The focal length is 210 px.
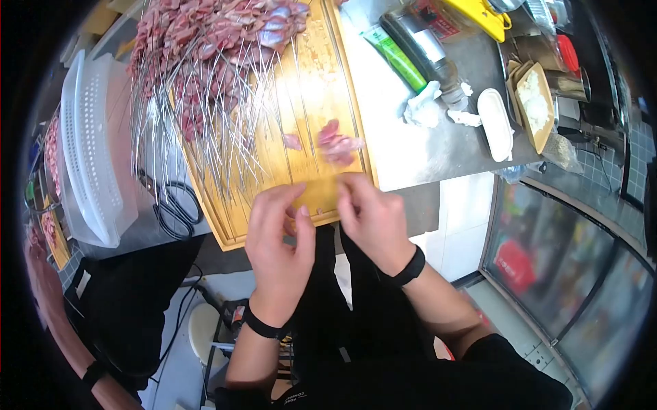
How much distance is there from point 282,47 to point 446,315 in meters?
0.429

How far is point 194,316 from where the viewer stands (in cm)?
87.5

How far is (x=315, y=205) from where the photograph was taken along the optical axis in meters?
0.301

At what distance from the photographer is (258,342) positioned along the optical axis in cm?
20.8

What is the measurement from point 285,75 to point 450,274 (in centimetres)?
186.7

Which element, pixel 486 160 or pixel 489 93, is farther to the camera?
pixel 486 160

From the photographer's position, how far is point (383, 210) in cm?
23.2

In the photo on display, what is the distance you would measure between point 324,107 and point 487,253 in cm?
192.8

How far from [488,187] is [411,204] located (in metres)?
0.762

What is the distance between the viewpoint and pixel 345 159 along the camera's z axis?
269 millimetres

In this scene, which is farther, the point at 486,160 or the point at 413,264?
the point at 486,160

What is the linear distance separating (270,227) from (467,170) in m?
0.358

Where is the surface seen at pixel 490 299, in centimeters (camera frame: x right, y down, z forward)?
(135.6, 82.1, 143.3)

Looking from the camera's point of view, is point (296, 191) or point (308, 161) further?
point (308, 161)

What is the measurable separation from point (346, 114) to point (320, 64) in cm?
8.1

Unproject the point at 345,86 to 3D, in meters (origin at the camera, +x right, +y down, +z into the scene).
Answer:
(0.005, -0.164, 0.246)

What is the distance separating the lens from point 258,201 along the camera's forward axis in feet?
0.656

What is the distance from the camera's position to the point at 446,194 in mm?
1277

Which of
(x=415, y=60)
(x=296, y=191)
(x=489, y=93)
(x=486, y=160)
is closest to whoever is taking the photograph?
(x=296, y=191)

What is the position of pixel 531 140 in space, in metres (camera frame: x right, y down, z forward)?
(0.394, -0.145, 0.281)

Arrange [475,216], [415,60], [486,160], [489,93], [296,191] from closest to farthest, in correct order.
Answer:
[296,191] < [415,60] < [489,93] < [486,160] < [475,216]

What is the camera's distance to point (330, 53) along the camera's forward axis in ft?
0.736

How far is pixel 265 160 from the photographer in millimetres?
267
